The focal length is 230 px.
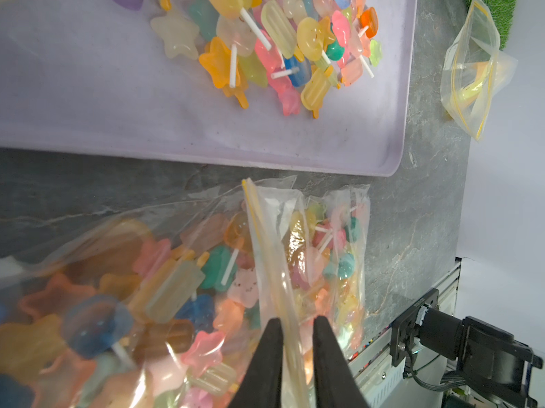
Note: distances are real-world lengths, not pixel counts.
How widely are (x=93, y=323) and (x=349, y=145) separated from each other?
0.201 metres

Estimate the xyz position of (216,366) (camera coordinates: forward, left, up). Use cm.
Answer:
(12.1, 2.8, -7.8)

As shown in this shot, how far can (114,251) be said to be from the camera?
10.2 cm

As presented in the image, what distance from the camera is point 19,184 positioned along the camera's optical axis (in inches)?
3.66

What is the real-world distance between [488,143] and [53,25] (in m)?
0.717

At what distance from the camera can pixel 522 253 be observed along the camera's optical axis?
0.470 metres

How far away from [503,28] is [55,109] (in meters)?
0.714

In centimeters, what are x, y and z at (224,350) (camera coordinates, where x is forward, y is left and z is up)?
(12.3, 2.4, -7.1)

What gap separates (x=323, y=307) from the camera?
0.173 metres

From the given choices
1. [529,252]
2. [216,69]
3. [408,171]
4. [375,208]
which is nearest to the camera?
[216,69]

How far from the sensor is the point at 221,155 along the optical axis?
0.134 meters

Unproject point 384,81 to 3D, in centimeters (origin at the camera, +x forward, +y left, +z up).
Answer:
(22.8, -11.7, 12.0)

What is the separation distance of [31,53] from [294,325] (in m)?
0.136

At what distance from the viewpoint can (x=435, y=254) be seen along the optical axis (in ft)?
1.371

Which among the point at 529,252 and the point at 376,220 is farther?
the point at 529,252

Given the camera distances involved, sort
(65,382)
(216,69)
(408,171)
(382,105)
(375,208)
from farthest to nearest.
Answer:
1. (408,171)
2. (375,208)
3. (382,105)
4. (216,69)
5. (65,382)

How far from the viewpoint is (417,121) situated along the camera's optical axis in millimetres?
297

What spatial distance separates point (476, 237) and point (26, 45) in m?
0.747

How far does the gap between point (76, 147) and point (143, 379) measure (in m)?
0.091

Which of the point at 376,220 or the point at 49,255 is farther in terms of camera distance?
the point at 376,220

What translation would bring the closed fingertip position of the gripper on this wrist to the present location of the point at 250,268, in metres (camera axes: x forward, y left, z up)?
(0.045, 0.021, 0.013)

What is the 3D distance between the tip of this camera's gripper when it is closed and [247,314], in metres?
0.044

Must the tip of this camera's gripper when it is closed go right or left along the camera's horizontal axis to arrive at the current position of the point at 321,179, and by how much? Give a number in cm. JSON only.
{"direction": "right", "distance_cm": 3.3}

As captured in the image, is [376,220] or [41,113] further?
[376,220]

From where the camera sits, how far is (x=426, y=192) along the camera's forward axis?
13.78 inches

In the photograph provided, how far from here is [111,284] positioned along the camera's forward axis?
0.326 ft

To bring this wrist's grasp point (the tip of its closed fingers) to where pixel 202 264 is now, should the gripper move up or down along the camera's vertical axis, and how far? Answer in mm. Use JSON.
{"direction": "up", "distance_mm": 20}
